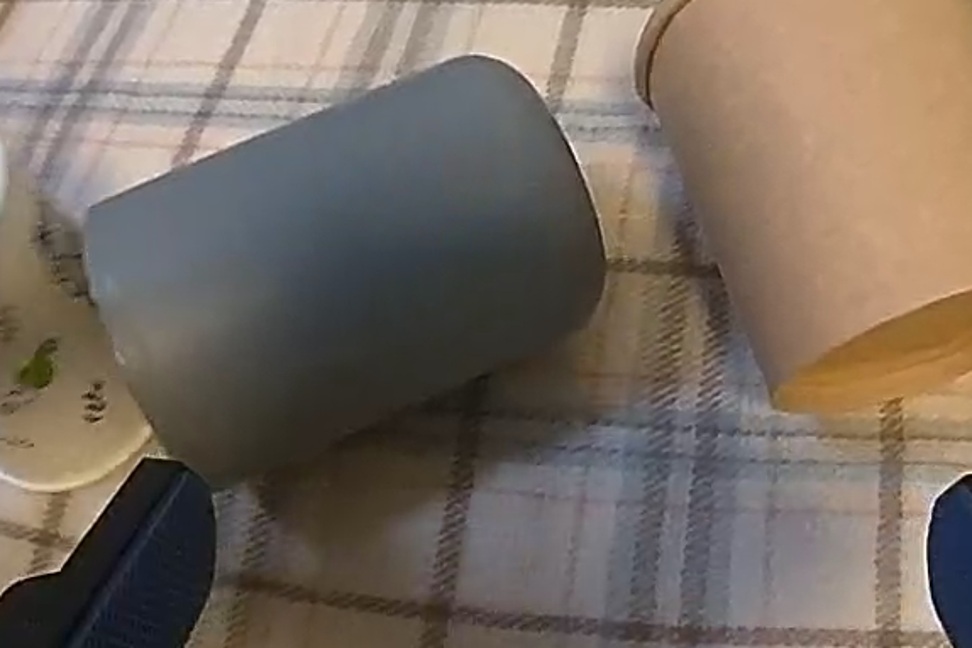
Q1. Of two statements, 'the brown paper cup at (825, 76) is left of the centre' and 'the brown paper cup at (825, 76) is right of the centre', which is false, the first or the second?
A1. The first.

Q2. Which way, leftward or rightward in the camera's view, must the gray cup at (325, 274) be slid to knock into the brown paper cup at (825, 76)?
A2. Rightward.

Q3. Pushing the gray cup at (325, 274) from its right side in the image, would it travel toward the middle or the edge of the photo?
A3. The edge.

